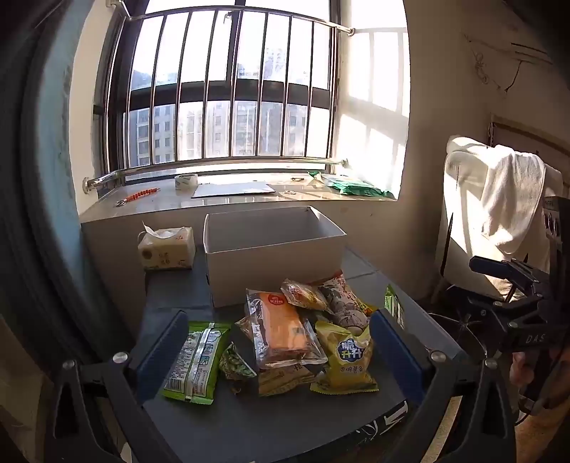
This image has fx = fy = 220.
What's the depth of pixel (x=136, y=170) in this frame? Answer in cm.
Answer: I'd estimate 81.3 centimetres.
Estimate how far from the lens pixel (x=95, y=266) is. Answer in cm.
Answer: Roughly 52.2 centimetres from the viewpoint.
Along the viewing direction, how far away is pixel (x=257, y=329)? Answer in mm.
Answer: The camera is 270 millimetres from pixel (x=257, y=329).
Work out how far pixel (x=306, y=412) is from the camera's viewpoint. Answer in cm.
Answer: About 22.5 centimetres from the camera.
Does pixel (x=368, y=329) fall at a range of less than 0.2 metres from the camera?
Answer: no
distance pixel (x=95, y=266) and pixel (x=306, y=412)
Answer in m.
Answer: About 0.719 metres.
